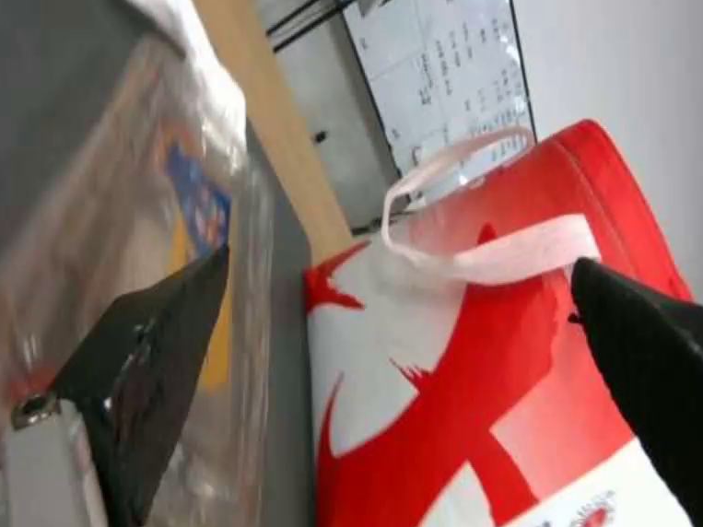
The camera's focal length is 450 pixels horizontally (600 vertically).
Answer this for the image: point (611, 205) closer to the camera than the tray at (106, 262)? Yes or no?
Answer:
no
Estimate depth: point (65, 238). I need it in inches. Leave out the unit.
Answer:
7.7
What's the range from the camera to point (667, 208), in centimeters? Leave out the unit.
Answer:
350.5
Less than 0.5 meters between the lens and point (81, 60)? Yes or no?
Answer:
yes
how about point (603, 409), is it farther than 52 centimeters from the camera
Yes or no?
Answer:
no
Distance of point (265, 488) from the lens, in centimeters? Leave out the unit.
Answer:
28.3
